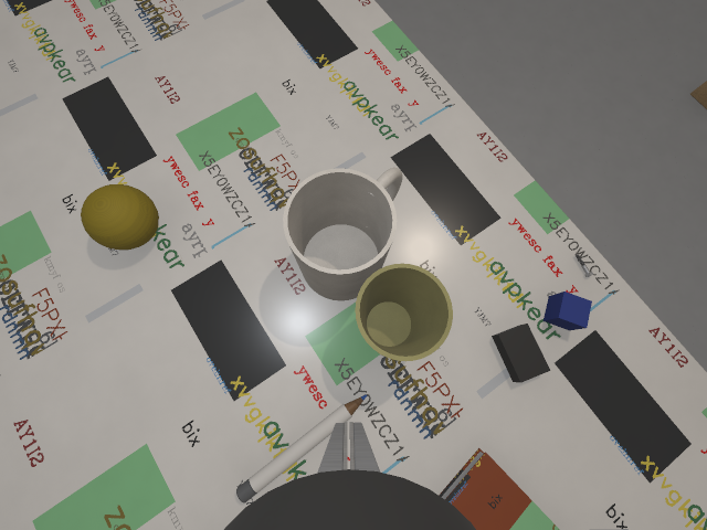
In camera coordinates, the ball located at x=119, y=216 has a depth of 28.6 centimetres.
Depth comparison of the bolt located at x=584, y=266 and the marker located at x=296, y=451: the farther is the bolt.
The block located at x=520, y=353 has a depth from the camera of 30.2 centimetres.
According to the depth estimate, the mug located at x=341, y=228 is 34.0 centimetres from the camera.
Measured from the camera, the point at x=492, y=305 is 32.8 centimetres away.
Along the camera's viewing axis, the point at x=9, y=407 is 29.4 centimetres out.
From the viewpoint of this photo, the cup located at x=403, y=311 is 32.0 centimetres away.
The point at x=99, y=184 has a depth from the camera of 34.9 centimetres.
